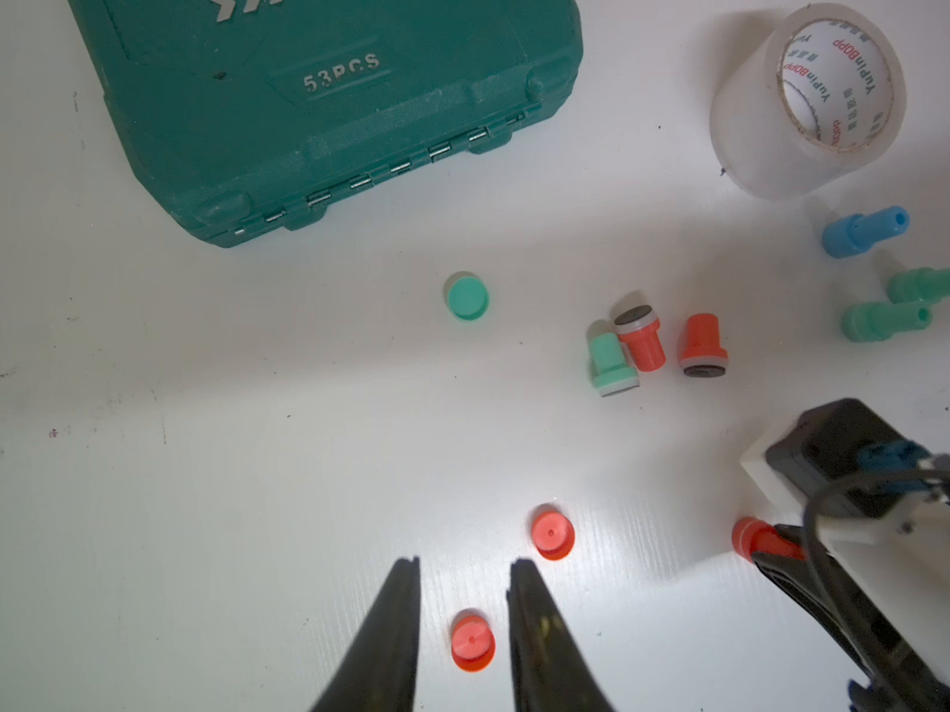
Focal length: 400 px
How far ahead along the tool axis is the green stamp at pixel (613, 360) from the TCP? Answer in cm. 15.5 cm ahead.
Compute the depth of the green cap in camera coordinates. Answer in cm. Estimated at 25.0 cm.
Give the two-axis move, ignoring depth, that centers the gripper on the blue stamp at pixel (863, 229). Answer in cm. Roughly 26.2 cm to the right and 4.0 cm up.
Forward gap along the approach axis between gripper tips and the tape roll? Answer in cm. Roughly 26.6 cm ahead of the tips.
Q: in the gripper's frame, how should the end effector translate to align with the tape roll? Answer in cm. About 24.6 cm to the right and 11.3 cm up.
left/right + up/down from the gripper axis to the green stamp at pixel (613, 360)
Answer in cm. To line the gripper up with the green stamp at pixel (613, 360) in its own frame, it should move 9.1 cm to the right and 2.5 cm down.
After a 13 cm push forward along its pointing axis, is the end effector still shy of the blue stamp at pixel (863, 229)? yes
